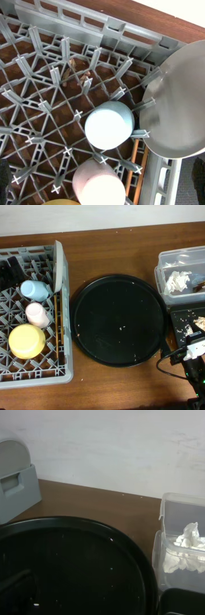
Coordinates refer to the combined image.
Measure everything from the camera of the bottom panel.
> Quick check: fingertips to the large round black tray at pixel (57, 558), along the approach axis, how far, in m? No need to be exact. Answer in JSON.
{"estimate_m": 0.20}
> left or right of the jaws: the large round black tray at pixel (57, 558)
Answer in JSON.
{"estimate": "left"}
